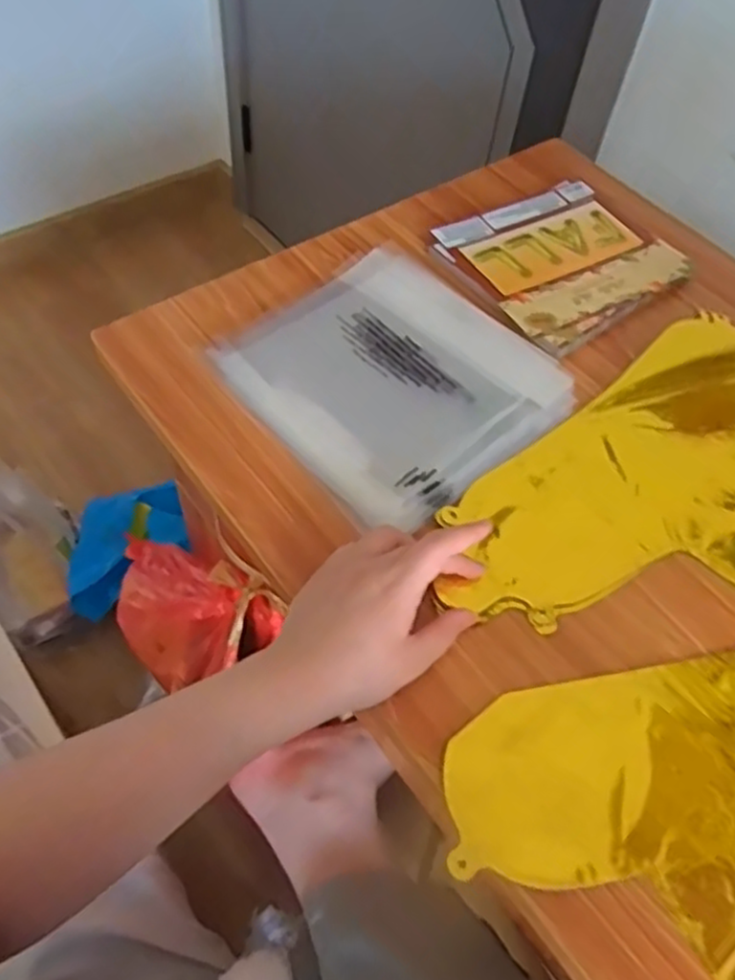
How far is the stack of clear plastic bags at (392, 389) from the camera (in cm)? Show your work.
Edges: (210, 353), (574, 401)
True size ≈ 29.3 cm
Apparent size = √((574 − 210)² + (401 − 353)²) = 367 px
Focal length ≈ 750 px
Distance from the camera = focal length × true size ÷ apparent size = 750 × 29.3 ÷ 367 = 59.9 cm
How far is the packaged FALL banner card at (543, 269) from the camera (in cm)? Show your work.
Edges: (431, 231), (688, 274)
True size ≈ 24.1 cm
Apparent size = √((688 − 431)² + (274 − 231)²) = 261 px
Distance from the camera = focal length × true size ÷ apparent size = 750 × 24.1 ÷ 261 = 69.3 cm
